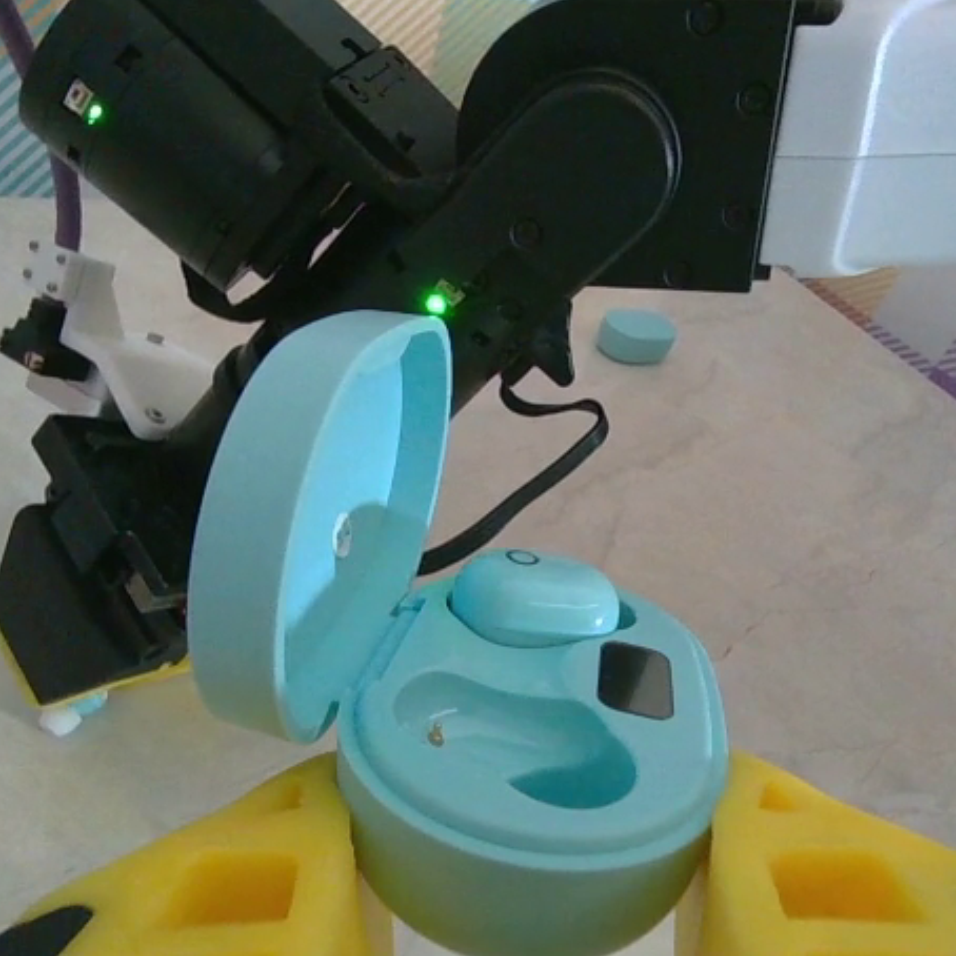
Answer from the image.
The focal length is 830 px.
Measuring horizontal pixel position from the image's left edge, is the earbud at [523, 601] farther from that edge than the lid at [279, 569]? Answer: yes
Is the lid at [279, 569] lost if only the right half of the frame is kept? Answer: yes
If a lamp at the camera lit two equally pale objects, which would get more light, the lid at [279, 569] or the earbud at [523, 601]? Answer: the lid
